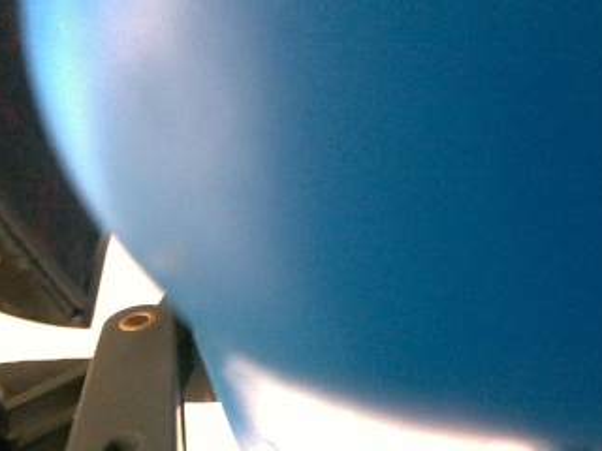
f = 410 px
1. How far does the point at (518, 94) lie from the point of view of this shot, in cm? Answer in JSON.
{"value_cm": 4.3}
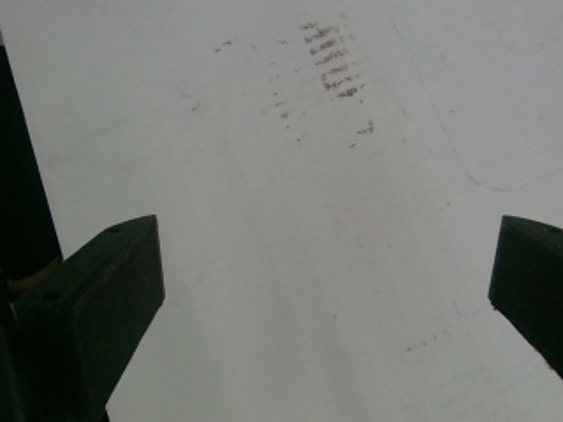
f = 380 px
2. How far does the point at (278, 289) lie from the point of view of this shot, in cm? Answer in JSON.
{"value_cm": 27.4}
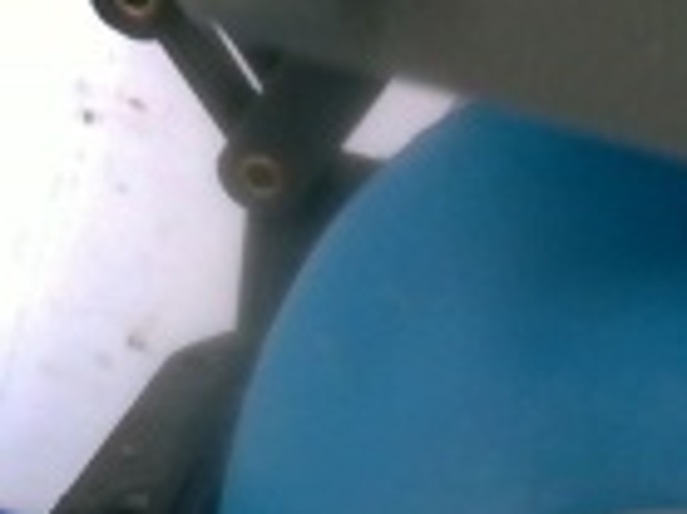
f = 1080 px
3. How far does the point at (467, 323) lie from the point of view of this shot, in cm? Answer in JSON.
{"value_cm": 7.0}
